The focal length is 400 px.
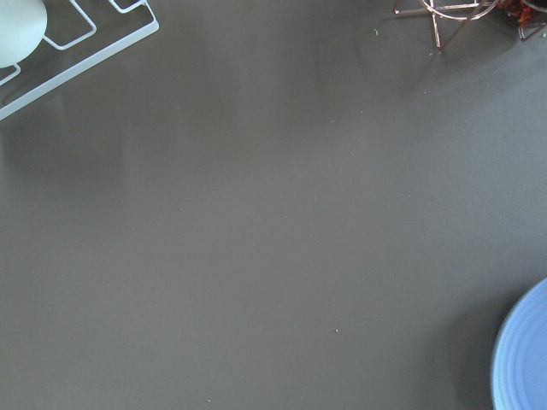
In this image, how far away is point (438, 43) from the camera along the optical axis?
0.409 metres

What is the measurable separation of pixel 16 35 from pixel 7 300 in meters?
0.248

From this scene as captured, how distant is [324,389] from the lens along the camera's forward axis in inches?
15.12

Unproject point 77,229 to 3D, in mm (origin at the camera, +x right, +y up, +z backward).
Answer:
(-196, -22, -396)

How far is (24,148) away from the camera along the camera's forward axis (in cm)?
40.2

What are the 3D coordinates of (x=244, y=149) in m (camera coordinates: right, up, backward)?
(-0.030, 0.059, -0.402)

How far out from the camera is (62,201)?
0.398m

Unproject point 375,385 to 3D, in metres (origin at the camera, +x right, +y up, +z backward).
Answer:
(0.098, -0.173, -0.384)

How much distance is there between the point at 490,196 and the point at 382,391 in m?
0.220

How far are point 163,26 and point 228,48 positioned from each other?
0.072 metres

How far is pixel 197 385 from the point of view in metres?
0.384

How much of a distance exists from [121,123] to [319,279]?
9.99 inches

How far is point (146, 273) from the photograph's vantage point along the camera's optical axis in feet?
1.288

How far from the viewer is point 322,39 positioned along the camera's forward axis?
41.1 centimetres

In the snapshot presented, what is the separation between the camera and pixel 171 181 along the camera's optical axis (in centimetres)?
40.0

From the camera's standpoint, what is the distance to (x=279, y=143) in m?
0.403

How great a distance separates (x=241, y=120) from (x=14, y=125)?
23.2 cm

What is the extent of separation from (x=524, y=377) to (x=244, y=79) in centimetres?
40.6
